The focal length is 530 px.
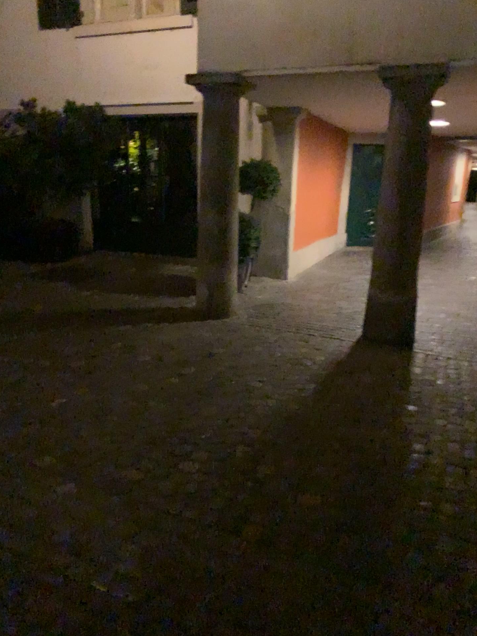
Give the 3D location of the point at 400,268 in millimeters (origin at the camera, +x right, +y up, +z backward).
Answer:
(1363, 420, -4424)

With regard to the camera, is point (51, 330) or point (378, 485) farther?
point (51, 330)

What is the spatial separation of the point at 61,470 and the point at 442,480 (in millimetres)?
1846

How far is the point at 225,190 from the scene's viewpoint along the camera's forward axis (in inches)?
195

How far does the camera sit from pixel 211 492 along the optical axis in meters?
2.41

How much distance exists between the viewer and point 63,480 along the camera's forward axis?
8.03 feet

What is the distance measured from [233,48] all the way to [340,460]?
361cm

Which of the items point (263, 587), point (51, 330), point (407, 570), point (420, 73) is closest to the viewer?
point (263, 587)

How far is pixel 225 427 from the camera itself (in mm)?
3012

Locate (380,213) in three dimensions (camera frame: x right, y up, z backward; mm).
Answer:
(1206, 889, -4456)

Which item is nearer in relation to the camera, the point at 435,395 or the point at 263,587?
the point at 263,587

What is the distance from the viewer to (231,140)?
16.1 feet

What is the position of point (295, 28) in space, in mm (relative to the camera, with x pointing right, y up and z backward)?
(440, 2222, -4011)

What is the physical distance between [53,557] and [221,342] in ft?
8.53

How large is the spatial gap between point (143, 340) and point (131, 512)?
2243mm

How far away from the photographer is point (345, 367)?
3997mm

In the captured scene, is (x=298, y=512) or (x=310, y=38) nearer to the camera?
(x=298, y=512)

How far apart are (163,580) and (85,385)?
1808mm

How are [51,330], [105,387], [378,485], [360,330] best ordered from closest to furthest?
[378,485], [105,387], [51,330], [360,330]

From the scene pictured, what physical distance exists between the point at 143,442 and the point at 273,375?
1263mm

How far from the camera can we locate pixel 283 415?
3197mm

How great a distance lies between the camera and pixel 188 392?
11.3 feet

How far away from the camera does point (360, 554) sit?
81.6 inches
